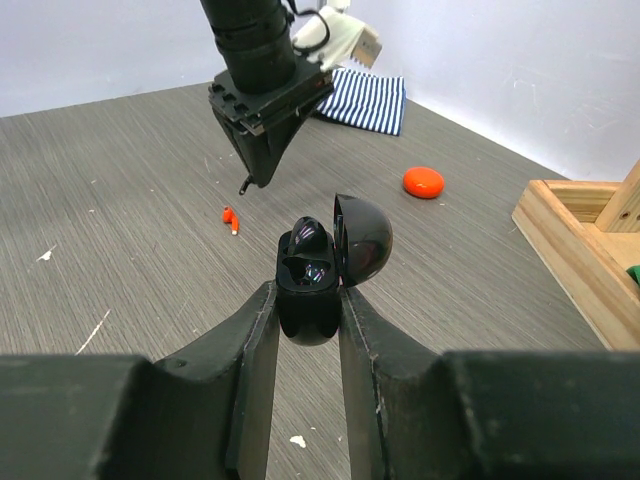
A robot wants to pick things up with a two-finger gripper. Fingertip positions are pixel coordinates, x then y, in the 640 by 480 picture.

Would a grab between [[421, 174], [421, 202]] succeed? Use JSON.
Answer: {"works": true}

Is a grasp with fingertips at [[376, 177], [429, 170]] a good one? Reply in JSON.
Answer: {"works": false, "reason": "slips"}

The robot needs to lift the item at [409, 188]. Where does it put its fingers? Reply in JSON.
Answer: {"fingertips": [[394, 180], [450, 195]]}

